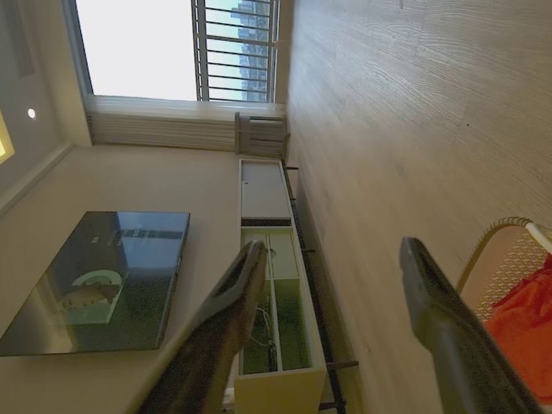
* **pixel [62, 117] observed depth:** 408.2 cm.
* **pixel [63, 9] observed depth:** 366.7 cm.
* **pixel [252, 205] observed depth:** 229.1 cm.
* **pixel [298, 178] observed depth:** 299.8 cm.
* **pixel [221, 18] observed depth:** 382.5 cm.
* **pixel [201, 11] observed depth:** 382.3 cm.
